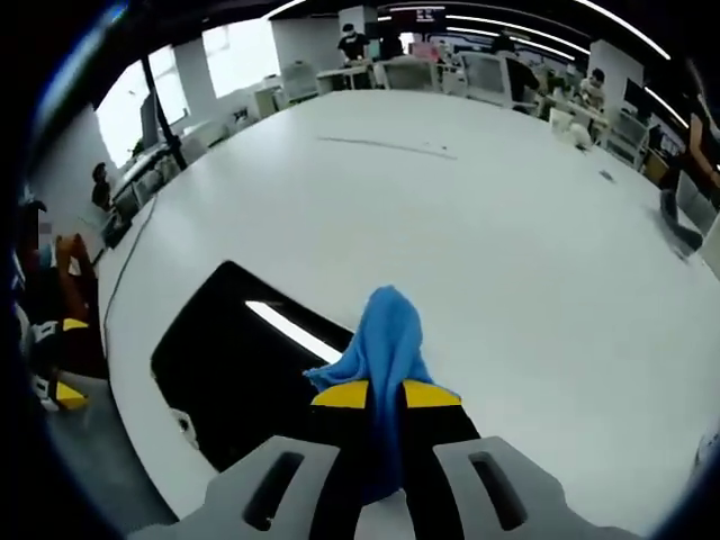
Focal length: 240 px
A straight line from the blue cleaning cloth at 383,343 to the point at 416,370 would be 2 centimetres long.
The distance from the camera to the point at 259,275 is 21 centimetres.
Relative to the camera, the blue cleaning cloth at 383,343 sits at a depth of 11 centimetres.
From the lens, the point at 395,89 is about 145 centimetres away.
